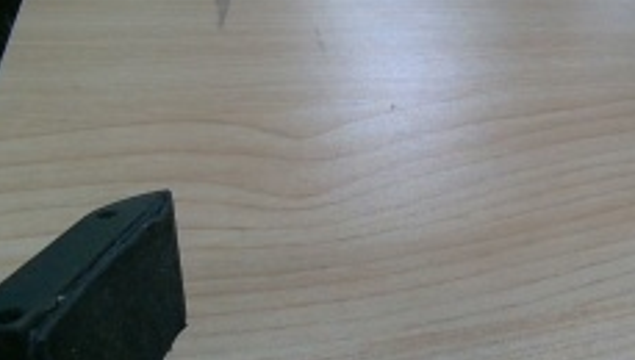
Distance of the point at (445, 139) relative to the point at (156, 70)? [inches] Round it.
around 4 in
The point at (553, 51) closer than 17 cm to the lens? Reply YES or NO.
NO
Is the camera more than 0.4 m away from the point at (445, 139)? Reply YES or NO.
NO
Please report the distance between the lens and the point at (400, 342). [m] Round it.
around 0.14 m
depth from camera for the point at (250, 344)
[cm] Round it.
around 14 cm
